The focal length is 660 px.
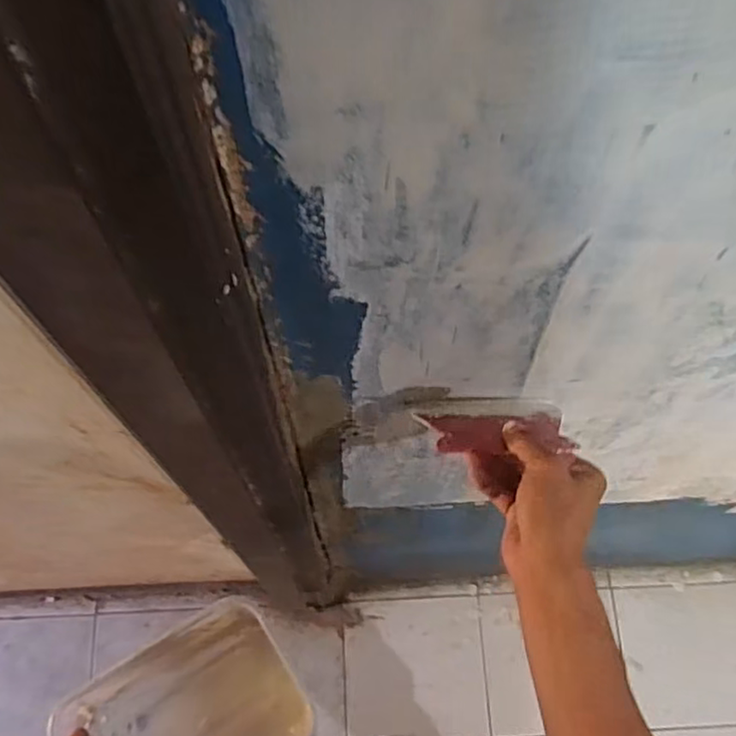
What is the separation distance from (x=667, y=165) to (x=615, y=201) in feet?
0.096

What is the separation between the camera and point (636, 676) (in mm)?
1369

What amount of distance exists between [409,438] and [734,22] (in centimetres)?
43.0

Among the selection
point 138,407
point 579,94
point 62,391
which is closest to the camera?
point 579,94

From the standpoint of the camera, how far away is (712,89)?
30.8 centimetres

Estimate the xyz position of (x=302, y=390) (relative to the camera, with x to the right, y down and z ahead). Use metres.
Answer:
(-0.052, 0.024, 0.541)

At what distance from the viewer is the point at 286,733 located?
444mm

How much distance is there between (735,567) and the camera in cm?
143.0

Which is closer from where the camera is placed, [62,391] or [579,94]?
[579,94]

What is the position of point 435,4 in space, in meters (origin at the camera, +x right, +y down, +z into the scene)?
(0.025, -0.127, 0.269)

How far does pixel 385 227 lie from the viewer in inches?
14.87

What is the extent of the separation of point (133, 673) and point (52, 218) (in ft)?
1.142

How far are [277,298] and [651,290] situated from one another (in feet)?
0.788

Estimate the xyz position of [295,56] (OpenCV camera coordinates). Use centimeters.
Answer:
(-2.8, -11.7, 28.8)

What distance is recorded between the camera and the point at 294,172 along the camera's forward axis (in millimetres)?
338

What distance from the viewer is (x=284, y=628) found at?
1368mm

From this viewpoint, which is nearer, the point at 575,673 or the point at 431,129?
the point at 431,129

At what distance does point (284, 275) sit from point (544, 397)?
0.267 meters

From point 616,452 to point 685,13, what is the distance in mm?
542

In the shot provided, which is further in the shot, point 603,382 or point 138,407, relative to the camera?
point 603,382

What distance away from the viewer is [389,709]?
1.316 m

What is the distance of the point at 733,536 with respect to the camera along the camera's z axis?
50.46 inches

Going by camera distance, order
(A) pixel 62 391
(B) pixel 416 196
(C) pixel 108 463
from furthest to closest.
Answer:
(C) pixel 108 463, (A) pixel 62 391, (B) pixel 416 196
